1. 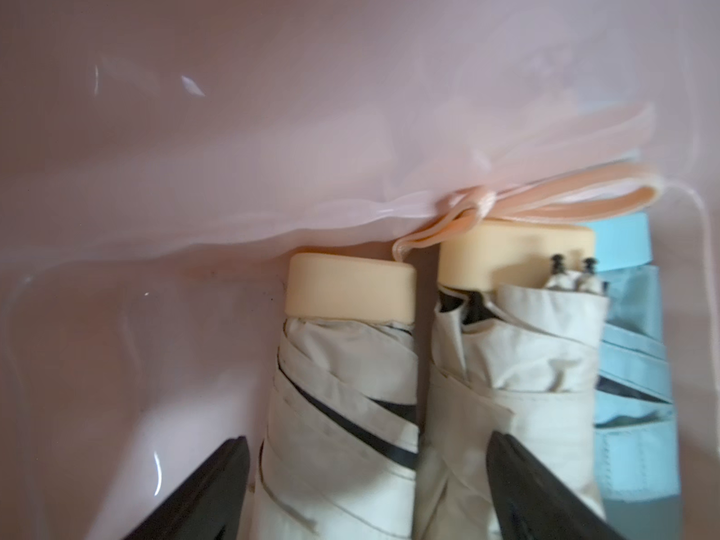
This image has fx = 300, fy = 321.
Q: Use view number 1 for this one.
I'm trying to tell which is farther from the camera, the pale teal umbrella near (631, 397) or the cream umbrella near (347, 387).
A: pale teal umbrella
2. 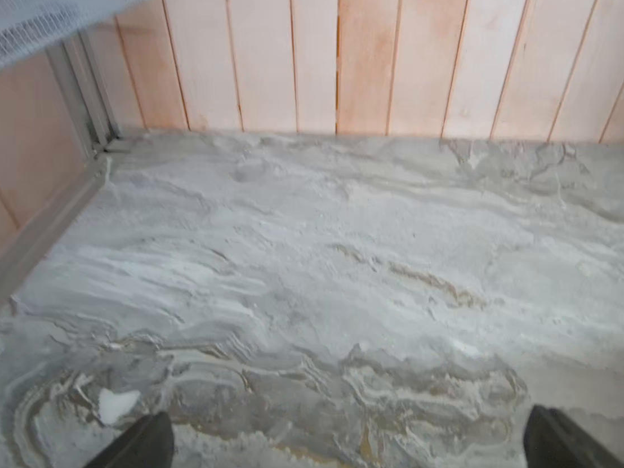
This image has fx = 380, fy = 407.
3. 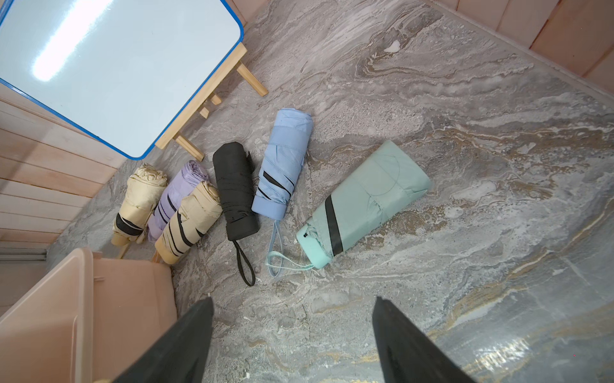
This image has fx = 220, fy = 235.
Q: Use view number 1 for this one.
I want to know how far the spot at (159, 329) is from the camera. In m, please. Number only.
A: 0.128
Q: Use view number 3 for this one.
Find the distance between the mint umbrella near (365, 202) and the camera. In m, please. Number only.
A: 0.247
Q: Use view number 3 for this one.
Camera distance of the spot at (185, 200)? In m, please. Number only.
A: 0.371
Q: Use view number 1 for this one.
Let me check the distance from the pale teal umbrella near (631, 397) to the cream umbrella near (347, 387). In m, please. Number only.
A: 0.123
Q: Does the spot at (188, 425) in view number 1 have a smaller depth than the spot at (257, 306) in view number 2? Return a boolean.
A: True
